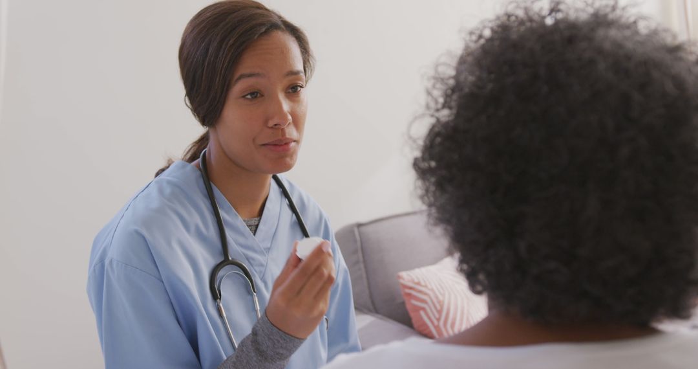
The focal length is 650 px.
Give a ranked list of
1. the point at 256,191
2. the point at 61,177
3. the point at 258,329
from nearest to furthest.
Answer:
the point at 258,329, the point at 256,191, the point at 61,177

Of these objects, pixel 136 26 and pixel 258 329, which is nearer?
pixel 258 329

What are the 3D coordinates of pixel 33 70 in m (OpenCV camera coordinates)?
(-0.89, -0.32, 1.84)

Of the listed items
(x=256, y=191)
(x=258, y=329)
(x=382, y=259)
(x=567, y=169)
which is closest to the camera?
(x=567, y=169)

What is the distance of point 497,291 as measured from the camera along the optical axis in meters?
0.68

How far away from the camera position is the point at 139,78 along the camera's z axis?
79.2 inches

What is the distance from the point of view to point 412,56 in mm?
2676

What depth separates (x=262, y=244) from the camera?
4.29 ft

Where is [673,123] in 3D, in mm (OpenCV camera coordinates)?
(304, -57, 607)

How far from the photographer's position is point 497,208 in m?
0.65

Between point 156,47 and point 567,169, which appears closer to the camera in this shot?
point 567,169

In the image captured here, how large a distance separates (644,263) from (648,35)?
0.76ft

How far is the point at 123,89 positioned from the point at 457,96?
1.54 m

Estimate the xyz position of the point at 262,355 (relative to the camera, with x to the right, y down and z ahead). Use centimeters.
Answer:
(-14, 28, 104)

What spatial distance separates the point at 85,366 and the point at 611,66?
1.87 meters

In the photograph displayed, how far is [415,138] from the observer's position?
79cm

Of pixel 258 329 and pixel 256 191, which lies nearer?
pixel 258 329

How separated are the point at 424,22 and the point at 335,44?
0.46 meters

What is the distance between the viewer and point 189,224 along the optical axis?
119 cm

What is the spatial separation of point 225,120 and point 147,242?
0.28 meters

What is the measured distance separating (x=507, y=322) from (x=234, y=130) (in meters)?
0.71

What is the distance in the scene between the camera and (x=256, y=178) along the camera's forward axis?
1314 millimetres

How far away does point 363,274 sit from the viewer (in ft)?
7.54
